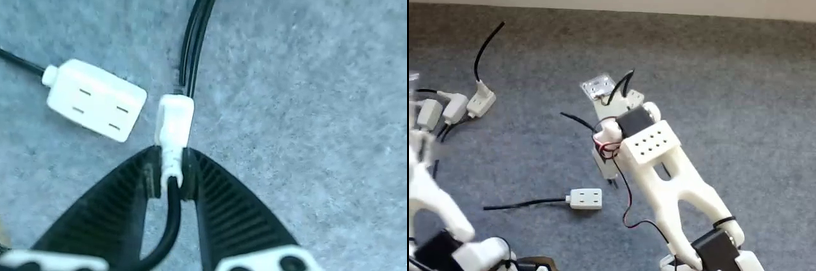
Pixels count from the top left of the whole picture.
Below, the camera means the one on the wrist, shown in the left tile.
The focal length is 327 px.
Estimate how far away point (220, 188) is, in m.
0.11
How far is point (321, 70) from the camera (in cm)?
19.3
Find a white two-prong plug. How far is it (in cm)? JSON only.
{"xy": [173, 123], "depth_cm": 13.8}
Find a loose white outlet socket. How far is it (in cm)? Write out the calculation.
Pixel: (93, 100)
Endpoints: (44, 74), (136, 118)
Apparent size = √((136 - 44)² + (118 - 74)²) = 102 px
Actual size ≈ 5.8 cm
Depth = focal length · actual size / apparent size = 327 · 5.8 / 102 = 18.6 cm
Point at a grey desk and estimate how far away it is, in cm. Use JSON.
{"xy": [331, 105], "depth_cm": 20.1}
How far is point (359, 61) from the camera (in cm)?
19.2
